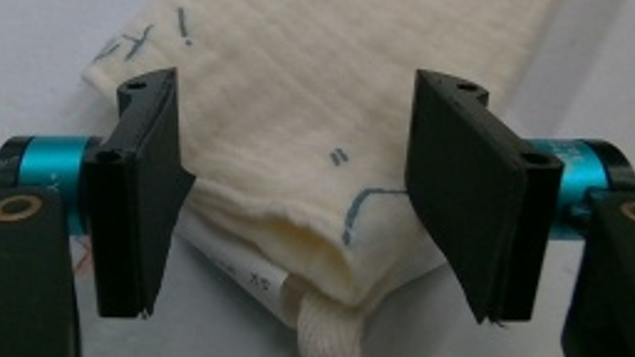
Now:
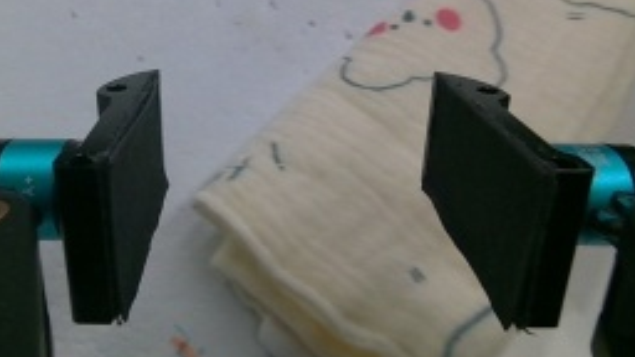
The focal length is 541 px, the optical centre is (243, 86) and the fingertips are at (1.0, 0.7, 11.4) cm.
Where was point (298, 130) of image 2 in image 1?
out of view
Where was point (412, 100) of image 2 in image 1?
out of view
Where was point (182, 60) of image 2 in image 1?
out of view
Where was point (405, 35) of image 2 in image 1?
out of view
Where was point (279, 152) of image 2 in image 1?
[185, 21]
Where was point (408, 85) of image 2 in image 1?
out of view
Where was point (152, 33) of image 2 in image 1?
out of view
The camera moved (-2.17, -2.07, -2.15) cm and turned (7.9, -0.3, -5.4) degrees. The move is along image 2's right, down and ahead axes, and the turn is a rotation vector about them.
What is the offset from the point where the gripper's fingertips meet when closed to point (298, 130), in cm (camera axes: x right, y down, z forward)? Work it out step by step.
Match in image 1: out of view, so can't triangulate
Depth by eye ≈ 14.8 cm
Right of the camera = (x − centre x) × depth ÷ focal length = (298 − 243) × 14.8 ÷ 541 = 1.5 cm
Down from the camera = (y − centre y) × depth ÷ focal length = (130 − 86) × 14.8 ÷ 541 = 1.2 cm
Offset = (right, down, depth) − fingertips = (1.5, 1.2, 14.8) − (1.0, 0.7, 11.4) = (0.5, 0.5, 3.4) cm
Is that point where the fingertips would close? no
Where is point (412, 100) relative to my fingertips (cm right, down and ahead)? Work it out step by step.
Match in image 1: out of view, so can't triangulate
Depth by eye ≈ 15.5 cm
Right of the camera = (x − centre x) × depth ÷ focal length = (412 − 243) × 15.5 ÷ 541 = 4.8 cm
Down from the camera = (y − centre y) × depth ÷ focal length = (100 − 86) × 15.5 ÷ 541 = 0.4 cm
Offset = (right, down, depth) − fingertips = (4.8, 0.4, 15.5) − (1.0, 0.7, 11.4) = (3.8, -0.3, 4.1) cm
Is that point where the fingertips would close? no
